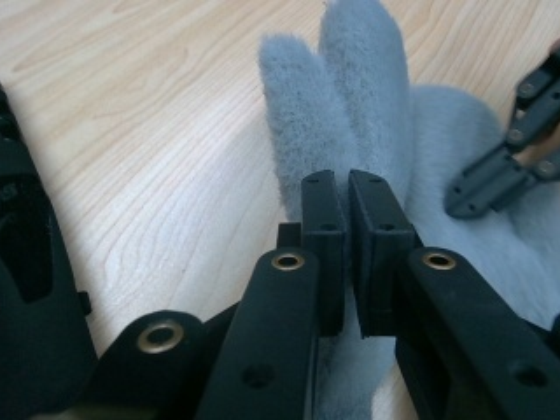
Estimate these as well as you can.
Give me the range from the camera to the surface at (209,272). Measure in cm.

Around 19.4 cm.

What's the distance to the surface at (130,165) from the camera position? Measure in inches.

Around 8.7 in.

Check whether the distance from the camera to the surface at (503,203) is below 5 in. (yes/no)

No.

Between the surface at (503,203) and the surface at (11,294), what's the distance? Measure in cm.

Around 22.8 cm.

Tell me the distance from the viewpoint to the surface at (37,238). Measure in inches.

Around 7.2 in.

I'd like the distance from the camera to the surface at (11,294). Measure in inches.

Around 6.9 in.

